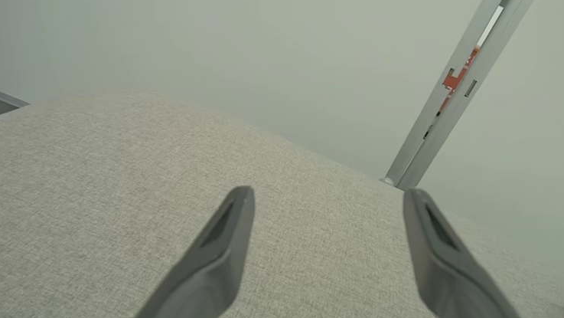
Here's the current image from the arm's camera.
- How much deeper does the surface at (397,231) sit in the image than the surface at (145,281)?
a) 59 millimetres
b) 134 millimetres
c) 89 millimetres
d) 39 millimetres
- b
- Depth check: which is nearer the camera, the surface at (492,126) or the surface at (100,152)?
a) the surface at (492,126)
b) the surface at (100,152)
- b
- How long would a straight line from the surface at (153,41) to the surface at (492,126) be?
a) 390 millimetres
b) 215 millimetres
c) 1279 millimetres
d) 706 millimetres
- d
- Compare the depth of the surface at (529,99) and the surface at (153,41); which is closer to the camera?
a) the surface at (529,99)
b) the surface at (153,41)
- a
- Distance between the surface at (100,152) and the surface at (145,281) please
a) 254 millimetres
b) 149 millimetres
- b
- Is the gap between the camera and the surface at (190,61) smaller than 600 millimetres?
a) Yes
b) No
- b
